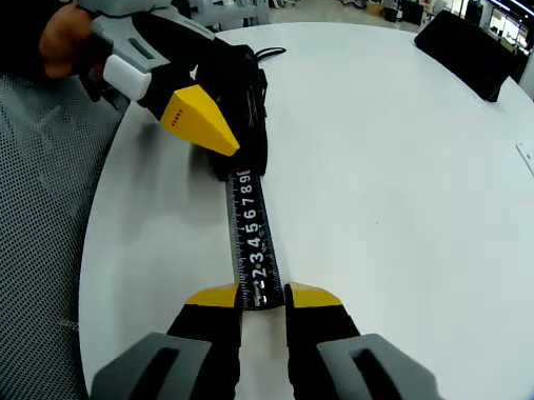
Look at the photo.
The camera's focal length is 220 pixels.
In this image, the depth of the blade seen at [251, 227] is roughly 0.134 metres.
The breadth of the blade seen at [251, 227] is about 0.023 metres.
